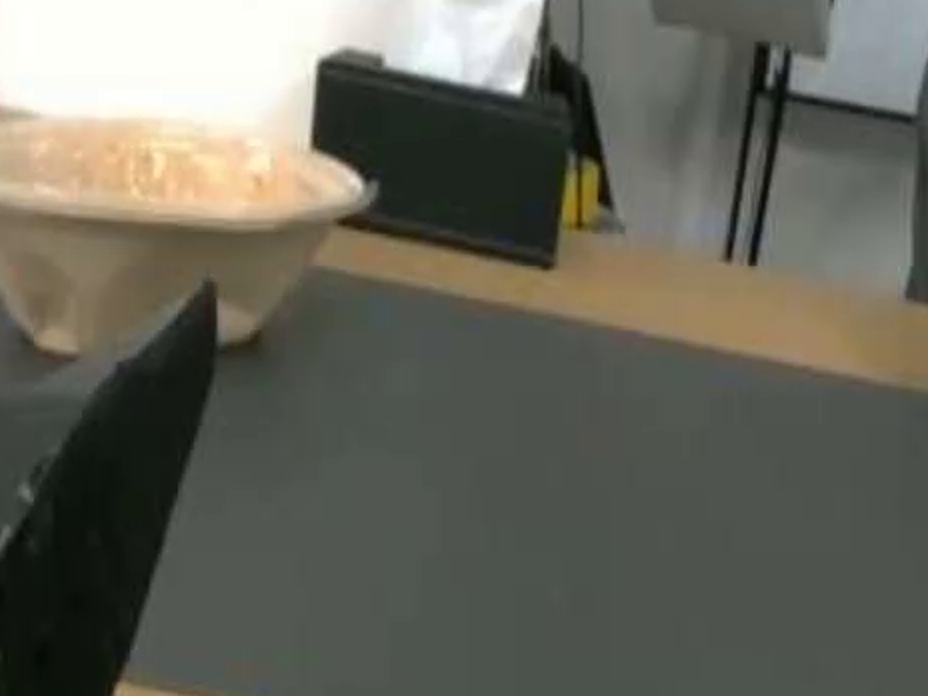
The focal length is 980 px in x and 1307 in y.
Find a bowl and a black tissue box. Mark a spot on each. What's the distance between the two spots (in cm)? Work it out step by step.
Bowl: at (105, 219), depth ≈ 40.3 cm
Black tissue box: at (465, 163), depth ≈ 74.0 cm
Offset across the image ≈ 14.9 cm
Depth offset = 74.0 - 40.3 = 33.7 cm
Total distance = √(offset across the image² + depth offset²) = √(14.9² + 33.7²) = 36.8 cm
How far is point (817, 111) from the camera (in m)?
2.944
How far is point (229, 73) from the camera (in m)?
0.882
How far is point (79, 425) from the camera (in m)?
0.097
